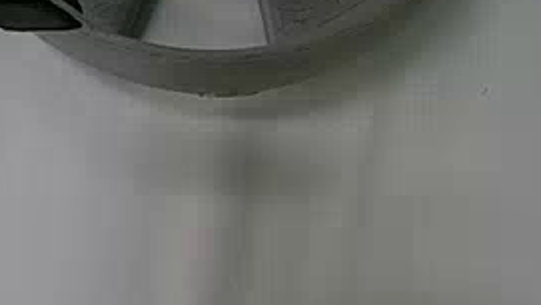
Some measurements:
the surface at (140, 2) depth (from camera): 24.4 centimeters
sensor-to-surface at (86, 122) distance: 24.4 centimeters
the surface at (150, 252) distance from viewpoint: 23.6 centimeters
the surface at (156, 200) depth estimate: 23.9 centimeters
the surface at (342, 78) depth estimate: 24.8 centimeters
